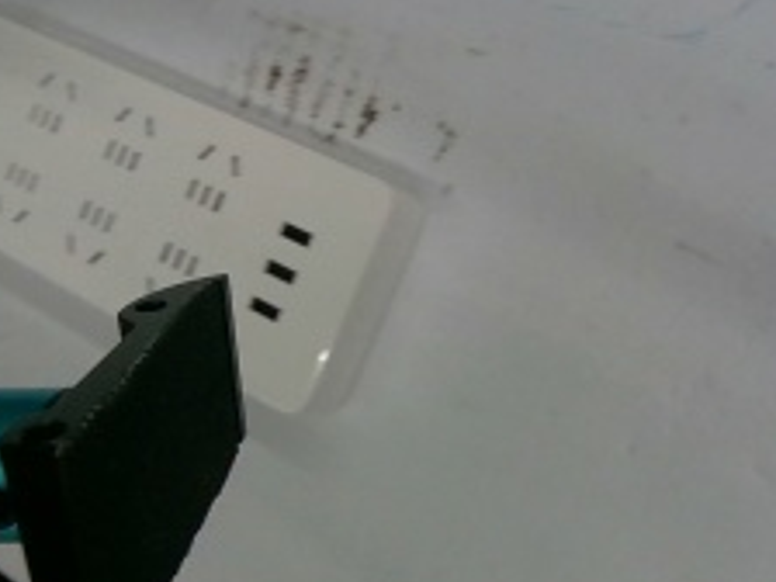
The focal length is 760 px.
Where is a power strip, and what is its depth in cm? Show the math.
Pixel: (91, 168)
Edges: (101, 337), (211, 86)
Size in pixels = sqrt((211 - 101)^2 + (337 - 86)^2) = 274 px
True size: about 11.4 cm
Distance = focal length * true size / size in pixels = 760 * 11.4 / 274 = 31.6 cm
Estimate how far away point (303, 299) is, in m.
0.257
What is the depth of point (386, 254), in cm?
26.1
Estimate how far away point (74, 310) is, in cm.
31.9
